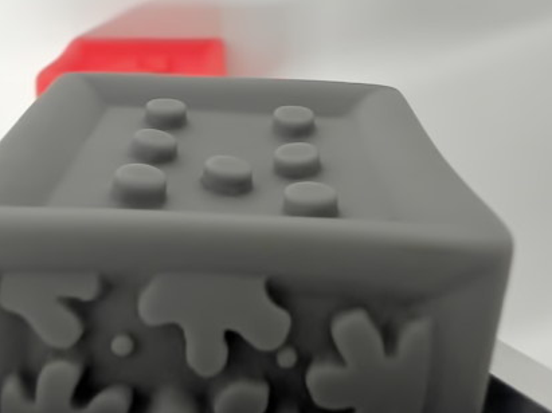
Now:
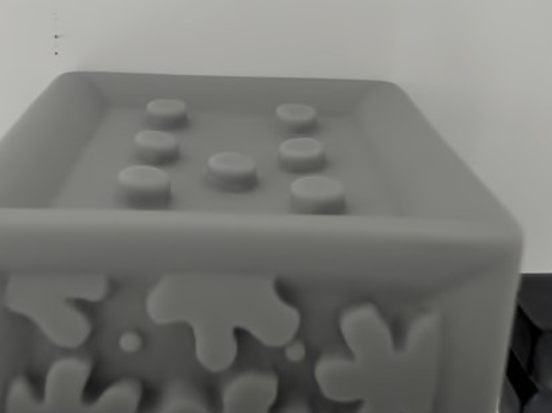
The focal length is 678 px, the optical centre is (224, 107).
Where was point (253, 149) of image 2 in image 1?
moved
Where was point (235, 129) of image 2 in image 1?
moved
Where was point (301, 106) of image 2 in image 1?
moved
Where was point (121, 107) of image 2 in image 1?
moved
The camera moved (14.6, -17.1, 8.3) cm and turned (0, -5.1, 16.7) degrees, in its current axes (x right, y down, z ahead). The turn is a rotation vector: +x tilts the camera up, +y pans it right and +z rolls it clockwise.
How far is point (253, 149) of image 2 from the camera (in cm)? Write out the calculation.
Match in image 1: it moved, so can't triangulate
Depth by eye: about 8.6 cm
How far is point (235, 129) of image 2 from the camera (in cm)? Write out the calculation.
Match in image 1: it moved, so can't triangulate
Depth by eye: about 9.2 cm
